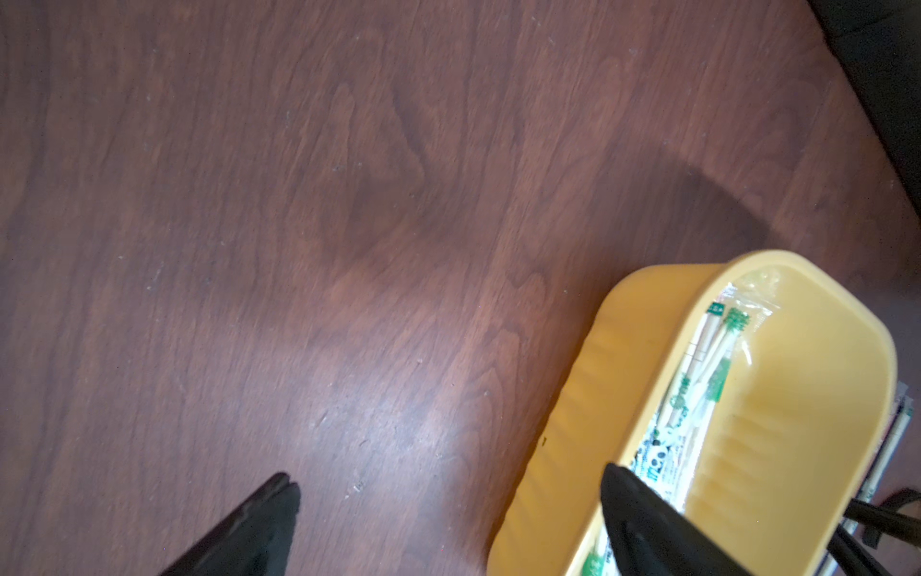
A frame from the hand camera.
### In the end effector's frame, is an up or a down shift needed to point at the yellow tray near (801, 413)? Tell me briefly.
Move down.

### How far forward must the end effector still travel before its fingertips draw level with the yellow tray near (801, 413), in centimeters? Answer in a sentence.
The remaining forward travel before the fingers are even with the yellow tray near (801, 413) is 8.1 cm.

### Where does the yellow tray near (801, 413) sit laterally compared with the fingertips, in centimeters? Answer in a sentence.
The left/right displacement of the yellow tray near (801, 413) relative to the tool tip is 21.1 cm right.

